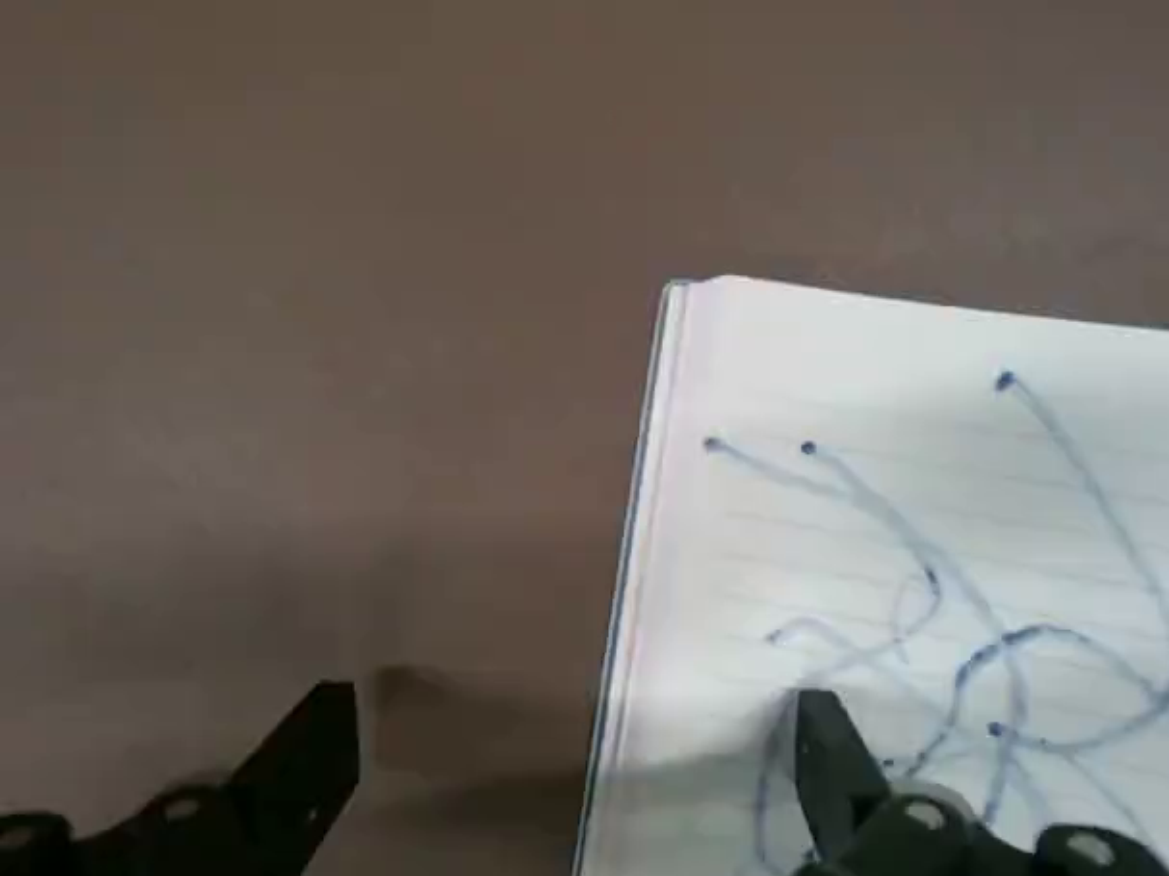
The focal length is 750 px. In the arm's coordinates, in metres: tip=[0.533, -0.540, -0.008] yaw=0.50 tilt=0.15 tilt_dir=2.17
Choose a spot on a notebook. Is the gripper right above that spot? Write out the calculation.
Notebook: pixel (952, 516)
Going straight down, the gripper lands at: (580, 697)
Gap right in the image: about 0.073 m
Gap up in the image: about 0.038 m
Image right, in the arm's axes = (cos(yaw), sin(yaw)) = (cos(0.50), sin(0.50)) = (0.878, 0.479)
Image up, in the arm's axes = (-sin(yaw), cos(yaw)) = (-0.479, 0.878)
Move = gap right * image right + gap up * image up = 0.073 * (0.878, 0.479) + 0.038 * (-0.479, 0.878) = (0.046, 0.068) m
Target = tip + move = (0.533, -0.540) + (0.046, 0.068) = (0.579, -0.472) m
Length of the move = sqrt(0.046^2 + 0.068^2) = 0.082 m
Lined up (within 0.02 m)? 0.082 >= 0.02, so no
